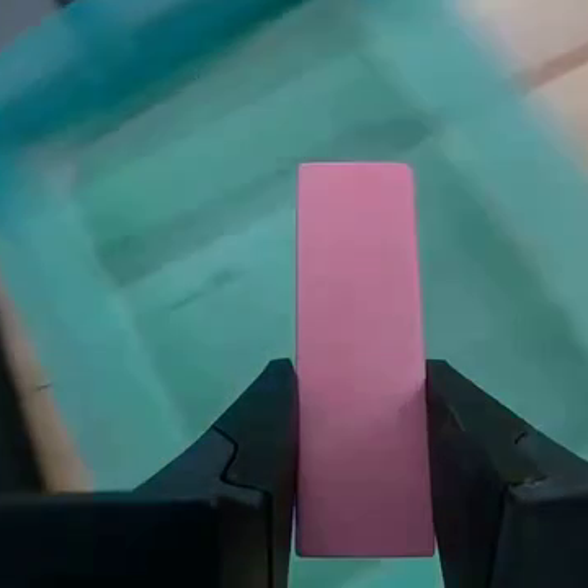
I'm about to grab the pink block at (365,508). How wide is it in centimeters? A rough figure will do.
2 cm

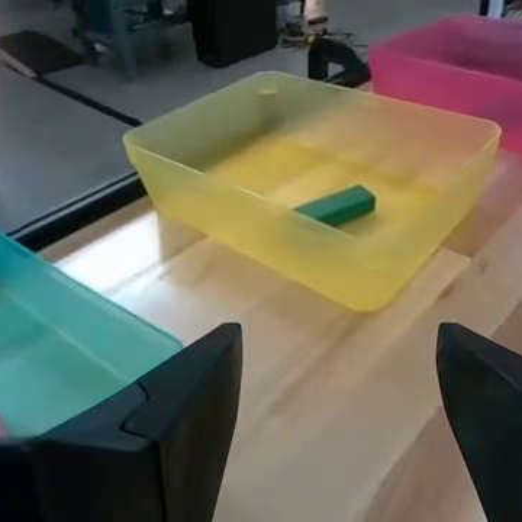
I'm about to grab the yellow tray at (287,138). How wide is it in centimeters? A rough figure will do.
26 cm

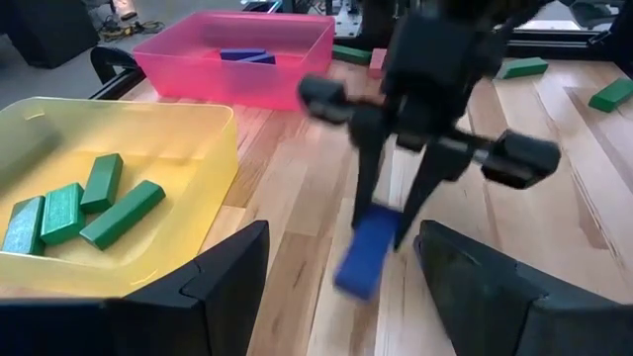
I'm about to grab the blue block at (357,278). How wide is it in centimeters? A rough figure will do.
2 cm

